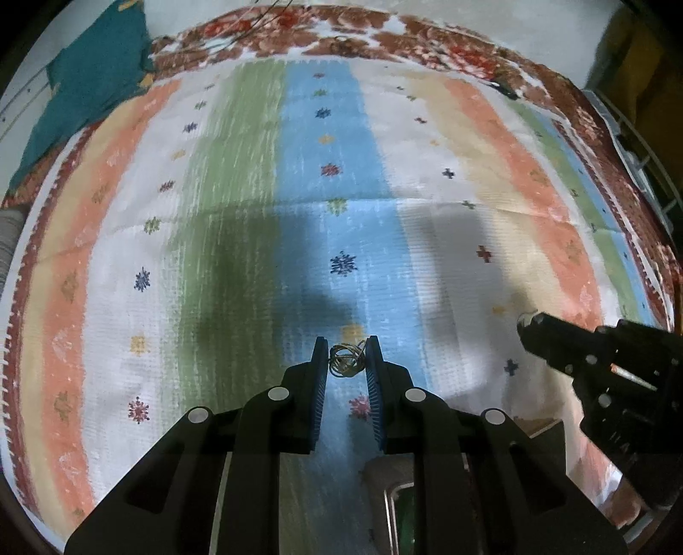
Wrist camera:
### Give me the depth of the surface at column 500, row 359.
20.3 cm

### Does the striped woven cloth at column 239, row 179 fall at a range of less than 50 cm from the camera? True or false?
true

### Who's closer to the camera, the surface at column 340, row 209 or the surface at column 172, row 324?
the surface at column 172, row 324

